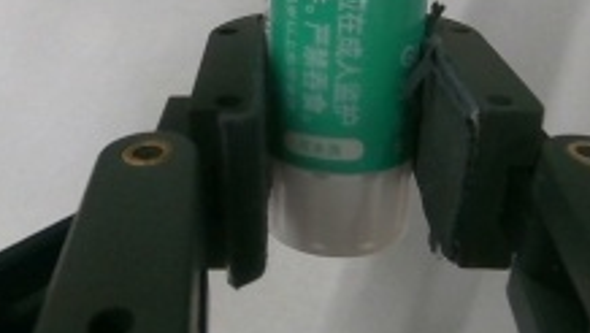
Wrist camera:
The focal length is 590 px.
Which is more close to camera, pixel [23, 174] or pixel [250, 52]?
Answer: Pixel [250, 52].
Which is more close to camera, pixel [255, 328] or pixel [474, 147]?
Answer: Pixel [474, 147].
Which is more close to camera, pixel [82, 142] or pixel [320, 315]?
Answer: Pixel [320, 315].
